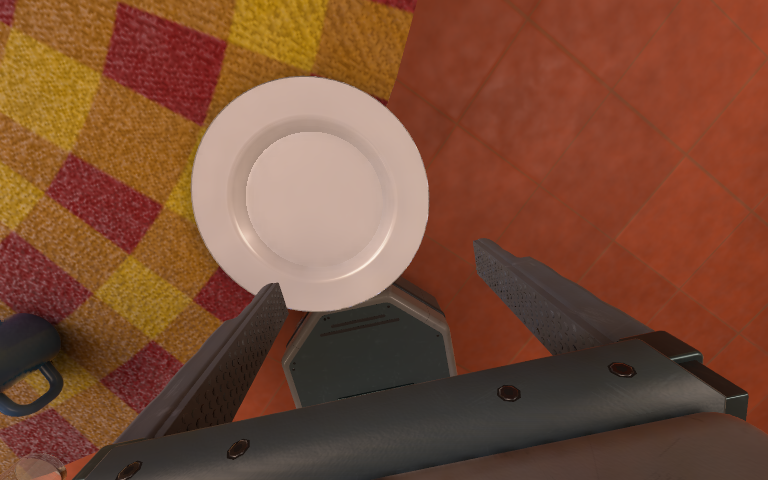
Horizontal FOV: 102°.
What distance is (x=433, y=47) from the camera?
3.293ft

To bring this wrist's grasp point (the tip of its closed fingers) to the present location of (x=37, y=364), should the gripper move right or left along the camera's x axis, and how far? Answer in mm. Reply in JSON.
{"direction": "left", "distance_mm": 374}

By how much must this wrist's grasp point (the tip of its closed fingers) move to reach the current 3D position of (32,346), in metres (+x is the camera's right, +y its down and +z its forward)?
(-0.371, 0.088, 0.125)

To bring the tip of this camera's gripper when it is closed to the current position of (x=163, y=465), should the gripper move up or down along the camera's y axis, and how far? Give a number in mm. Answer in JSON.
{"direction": "down", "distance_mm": 23}

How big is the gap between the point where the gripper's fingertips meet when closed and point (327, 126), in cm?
17.9

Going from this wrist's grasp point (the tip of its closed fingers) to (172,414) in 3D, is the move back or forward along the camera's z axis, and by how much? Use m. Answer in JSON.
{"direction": "back", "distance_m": 0.108}

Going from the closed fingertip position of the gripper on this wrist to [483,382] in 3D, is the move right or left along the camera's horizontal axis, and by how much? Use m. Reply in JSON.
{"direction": "right", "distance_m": 0.026}

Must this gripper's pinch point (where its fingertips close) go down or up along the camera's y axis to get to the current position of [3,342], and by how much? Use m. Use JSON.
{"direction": "down", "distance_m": 0.078}

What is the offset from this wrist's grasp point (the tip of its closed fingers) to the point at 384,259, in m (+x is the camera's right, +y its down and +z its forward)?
(0.004, -0.004, 0.133)

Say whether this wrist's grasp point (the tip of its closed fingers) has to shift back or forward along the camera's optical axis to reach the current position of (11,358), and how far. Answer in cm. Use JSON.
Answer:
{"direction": "forward", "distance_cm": 10.5}

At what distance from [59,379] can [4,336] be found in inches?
2.84

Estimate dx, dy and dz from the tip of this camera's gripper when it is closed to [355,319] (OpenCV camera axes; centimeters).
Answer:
(-8.4, 21.7, 74.4)

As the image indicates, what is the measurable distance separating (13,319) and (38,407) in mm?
98

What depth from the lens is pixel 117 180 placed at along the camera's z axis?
0.323 m

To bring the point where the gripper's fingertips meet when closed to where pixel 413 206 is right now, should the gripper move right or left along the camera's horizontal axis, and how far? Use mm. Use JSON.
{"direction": "right", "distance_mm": 34}

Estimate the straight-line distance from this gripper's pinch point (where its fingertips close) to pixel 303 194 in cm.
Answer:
16.5

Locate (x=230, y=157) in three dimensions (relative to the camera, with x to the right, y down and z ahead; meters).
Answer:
(-0.151, -0.081, 0.306)

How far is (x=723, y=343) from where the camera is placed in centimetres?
134.3

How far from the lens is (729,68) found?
1.059m

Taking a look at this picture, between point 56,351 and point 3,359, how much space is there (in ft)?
0.182
